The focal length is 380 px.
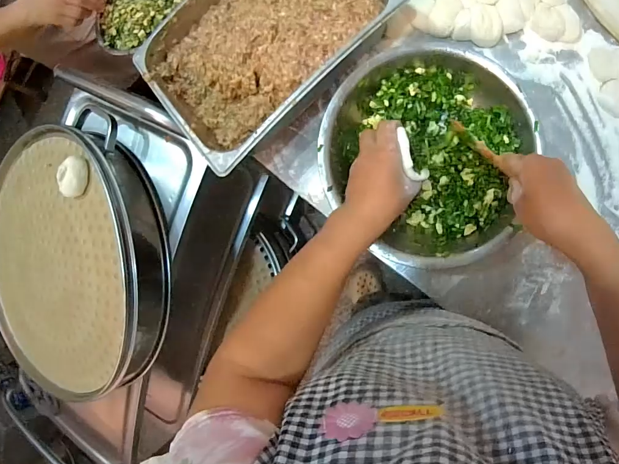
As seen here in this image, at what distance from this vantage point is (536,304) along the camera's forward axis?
0.44 metres

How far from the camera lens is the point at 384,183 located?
0.38 metres

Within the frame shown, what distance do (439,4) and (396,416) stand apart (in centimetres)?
49.7

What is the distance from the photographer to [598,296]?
248mm

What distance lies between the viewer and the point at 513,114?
394 millimetres

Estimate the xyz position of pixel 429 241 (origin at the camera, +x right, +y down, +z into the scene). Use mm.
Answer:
(144, 13, 438)

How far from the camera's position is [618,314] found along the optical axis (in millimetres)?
226

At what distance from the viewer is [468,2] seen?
1.374 ft

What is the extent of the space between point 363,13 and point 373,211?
0.26m

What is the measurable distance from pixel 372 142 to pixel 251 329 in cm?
23.9

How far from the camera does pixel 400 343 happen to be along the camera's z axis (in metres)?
0.35

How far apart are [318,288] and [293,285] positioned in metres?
0.02

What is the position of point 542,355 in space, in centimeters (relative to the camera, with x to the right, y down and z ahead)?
(31.5, 18.3, 43.1)

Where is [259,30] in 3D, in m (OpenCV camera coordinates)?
(-0.079, -0.270, 0.457)

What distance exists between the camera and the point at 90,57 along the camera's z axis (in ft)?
2.48

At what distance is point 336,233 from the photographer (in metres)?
0.36
